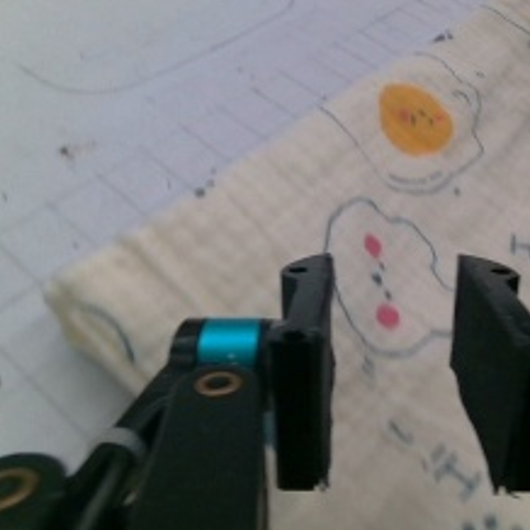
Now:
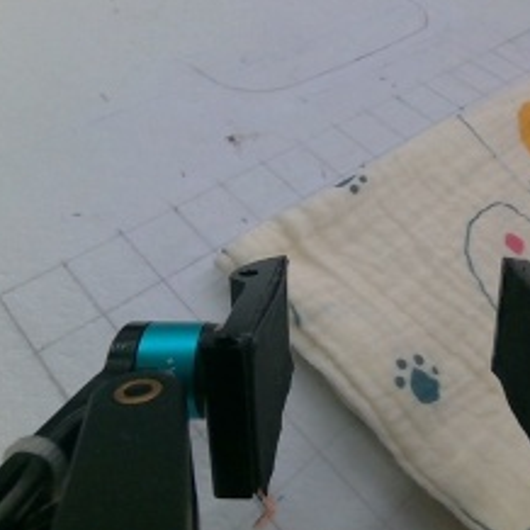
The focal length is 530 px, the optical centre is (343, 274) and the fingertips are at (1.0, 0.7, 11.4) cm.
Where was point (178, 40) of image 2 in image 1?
[4, 35]
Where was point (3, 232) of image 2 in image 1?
out of view
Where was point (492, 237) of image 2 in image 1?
[351, 238]
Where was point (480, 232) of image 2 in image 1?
[340, 232]
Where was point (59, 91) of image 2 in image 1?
out of view
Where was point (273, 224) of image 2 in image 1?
[114, 244]
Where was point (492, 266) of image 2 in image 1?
[350, 271]
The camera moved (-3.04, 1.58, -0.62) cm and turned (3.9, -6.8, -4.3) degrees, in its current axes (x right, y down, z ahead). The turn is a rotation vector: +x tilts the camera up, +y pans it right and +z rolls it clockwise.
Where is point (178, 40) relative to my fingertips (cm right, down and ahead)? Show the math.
In image 1: (4, 35)
Lens distortion: small
Without the rotation = (4, 35) rotated by (-3.9, 6.8, 4.3) degrees = (110, 70)
Disparity in x = 110 − 178 = -68 px
Pixels from centre = 110 − 343 = -233 px
Depth = (focal length × move right − pixels from centre × move ahead) / disparity = (530 × (-3.04) − (-233) × (-0.62)) / (-68) = (-1611.2 − 144.46) / (-68) = -1755.66 / (-68) = 25.8 cm
Right of the camera ≈ -8.0 cm
Down from the camera ≈ -11.5 cm
Offset = (right, down, depth) − fingertips = (-8.0, -11.5, 25.8) − (1.0, 0.7, 11.4) = (-9.0, -12.2, 14.4) cm
Would closing now pinch that exact spot? no
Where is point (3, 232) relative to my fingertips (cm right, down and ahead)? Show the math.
In image 1: out of view, so can't triangulate
Depth by eye ≈ 16.6 cm
Right of the camera ≈ -10.8 cm
Down from the camera ≈ -1.4 cm
Offset = (right, down, depth) − fingertips = (-10.8, -1.4, 16.6) − (1.0, 0.7, 11.4) = (-11.8, -2.1, 5.2) cm
Would closing now pinch that exact spot? no
